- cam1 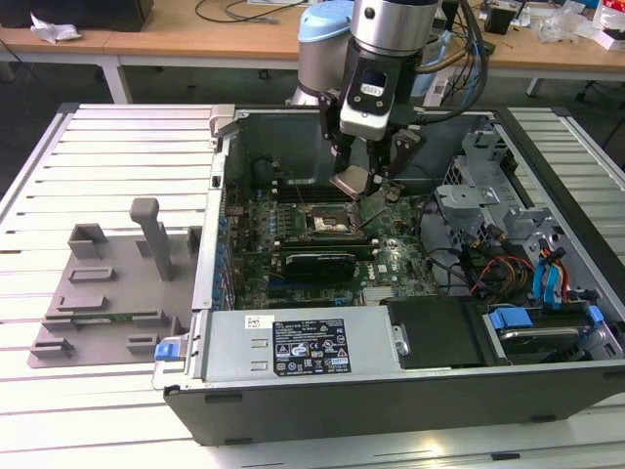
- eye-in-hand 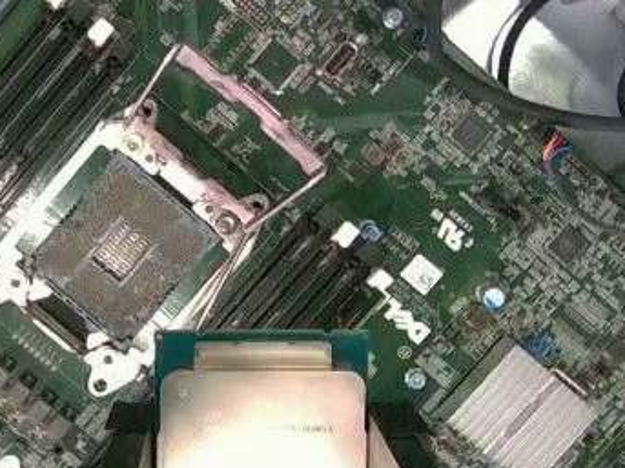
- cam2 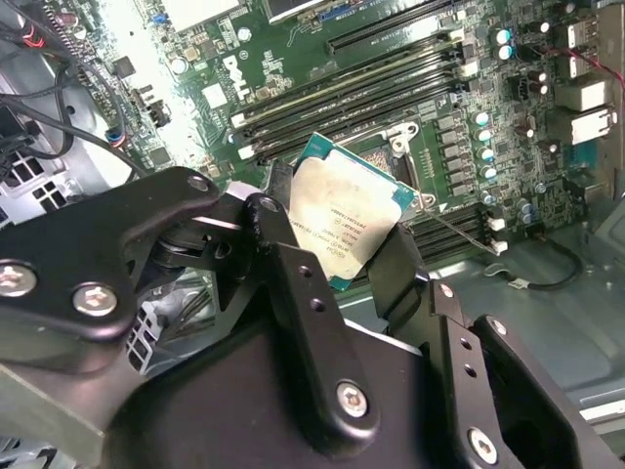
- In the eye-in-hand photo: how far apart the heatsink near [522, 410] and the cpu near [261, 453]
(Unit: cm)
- 17.6 cm
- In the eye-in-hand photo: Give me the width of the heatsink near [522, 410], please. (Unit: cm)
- 4.4 cm
